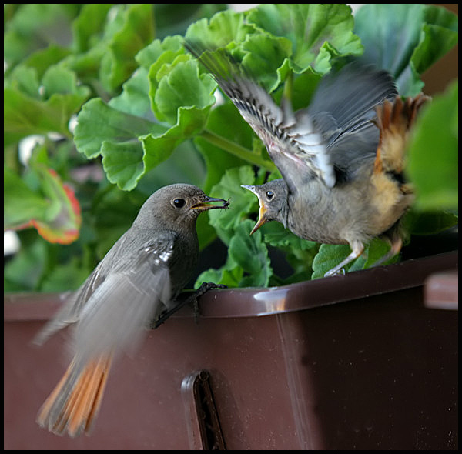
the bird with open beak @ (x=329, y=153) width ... 5.2 in
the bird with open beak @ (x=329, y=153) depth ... 17.2 in
